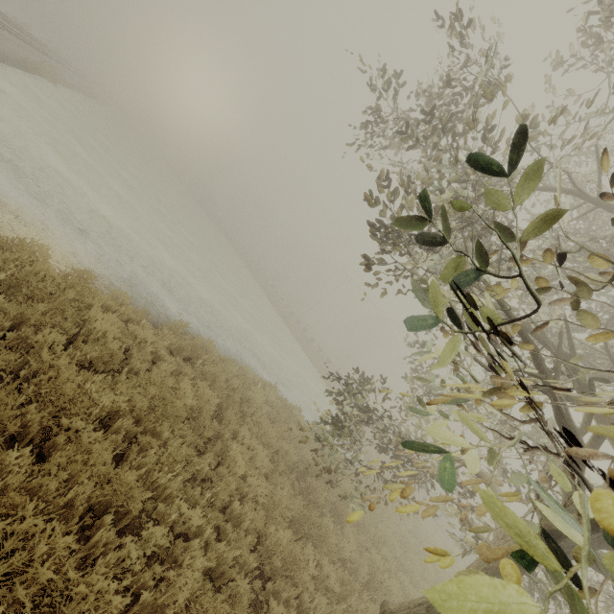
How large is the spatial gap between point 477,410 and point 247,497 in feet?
23.0

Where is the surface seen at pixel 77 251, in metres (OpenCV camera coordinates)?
(-5.80, -1.39, 7.75)

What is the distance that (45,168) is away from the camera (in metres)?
10.6

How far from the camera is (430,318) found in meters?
1.17

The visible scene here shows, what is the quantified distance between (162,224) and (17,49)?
38.0ft

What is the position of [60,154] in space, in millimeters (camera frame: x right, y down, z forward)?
(-10796, -6671, 13469)

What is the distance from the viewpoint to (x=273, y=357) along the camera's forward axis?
18.2 metres

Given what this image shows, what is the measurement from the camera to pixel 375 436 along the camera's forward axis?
8234 mm

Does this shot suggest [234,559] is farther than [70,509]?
Yes

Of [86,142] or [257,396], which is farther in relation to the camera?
[86,142]

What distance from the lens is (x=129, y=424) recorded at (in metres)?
4.54

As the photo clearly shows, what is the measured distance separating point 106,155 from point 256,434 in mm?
24513

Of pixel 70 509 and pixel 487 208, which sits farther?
pixel 487 208

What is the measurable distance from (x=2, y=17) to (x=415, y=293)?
1313 inches

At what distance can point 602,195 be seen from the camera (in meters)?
1.83

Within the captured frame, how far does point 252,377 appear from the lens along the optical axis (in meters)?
9.62

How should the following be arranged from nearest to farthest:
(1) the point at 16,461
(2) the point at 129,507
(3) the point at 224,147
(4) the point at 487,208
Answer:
(1) the point at 16,461, (2) the point at 129,507, (4) the point at 487,208, (3) the point at 224,147

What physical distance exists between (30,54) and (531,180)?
30.3m

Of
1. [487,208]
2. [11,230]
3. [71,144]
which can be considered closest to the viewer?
[487,208]
